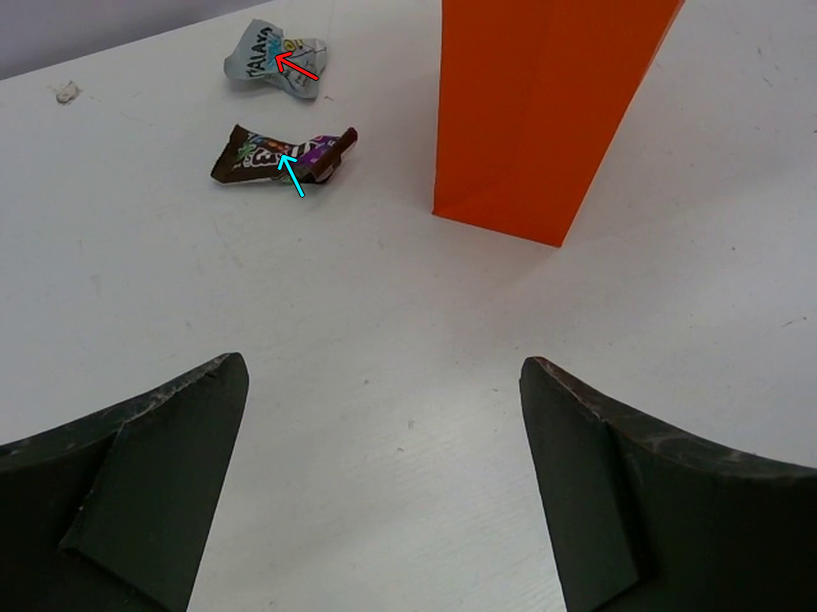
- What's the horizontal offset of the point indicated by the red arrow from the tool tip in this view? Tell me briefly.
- Probably 11.7 cm left.
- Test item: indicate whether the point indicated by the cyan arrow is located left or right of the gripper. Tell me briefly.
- I'd say left.
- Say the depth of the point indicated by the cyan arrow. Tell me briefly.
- I'd estimate 42.0 cm.
